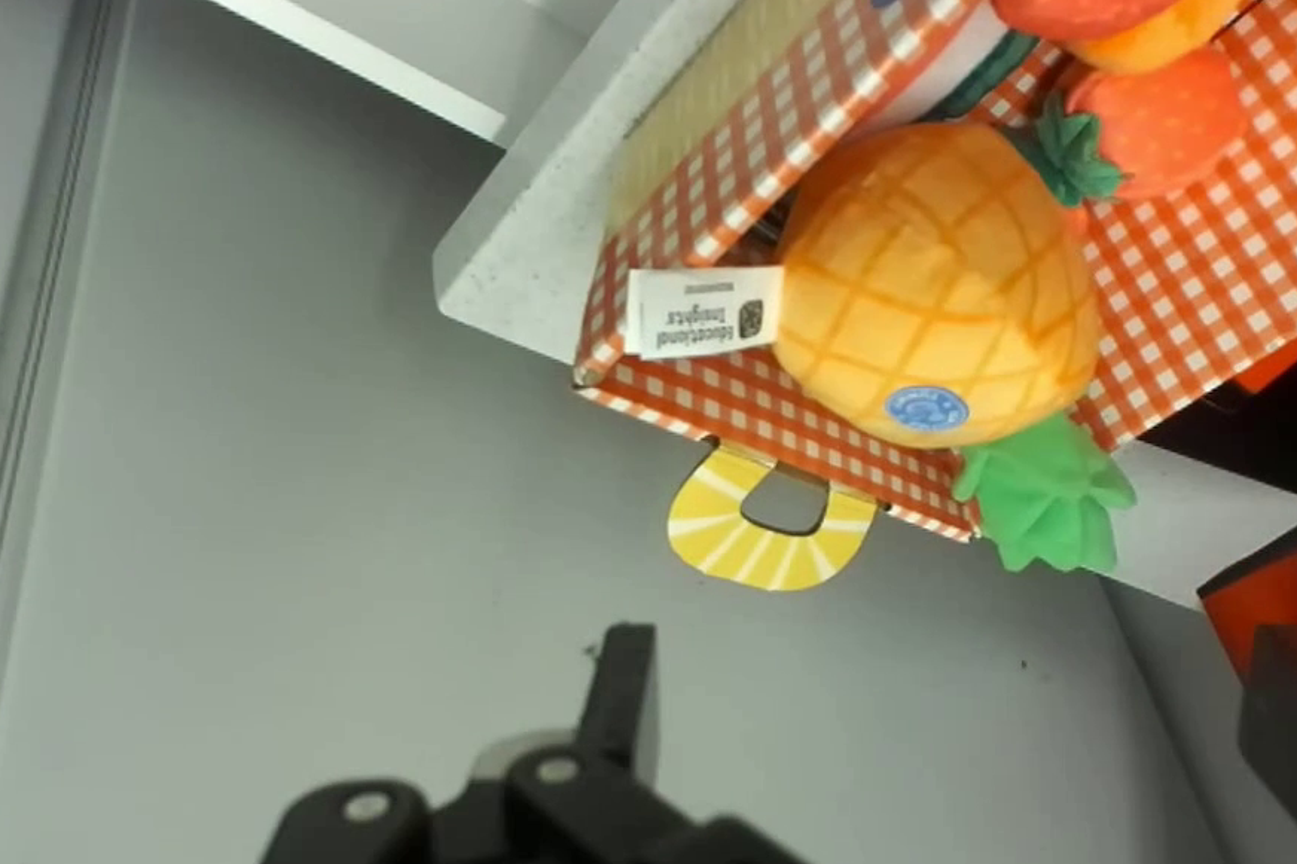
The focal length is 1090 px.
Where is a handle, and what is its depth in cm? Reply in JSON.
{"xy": [734, 549], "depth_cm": 34.5}
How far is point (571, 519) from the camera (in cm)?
48.7
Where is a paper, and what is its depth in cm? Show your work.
Pixel: (701, 311)
Endpoints: (701, 269), (704, 355)
Size in the image = √((704 - 701)² + (355 - 269)²) = 86 px
Real size ≈ 2.1 cm
Depth = focal length × real size / size in the image = 1090 × 2.1 / 86 = 26.6 cm
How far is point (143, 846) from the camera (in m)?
0.312
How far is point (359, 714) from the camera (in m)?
0.375
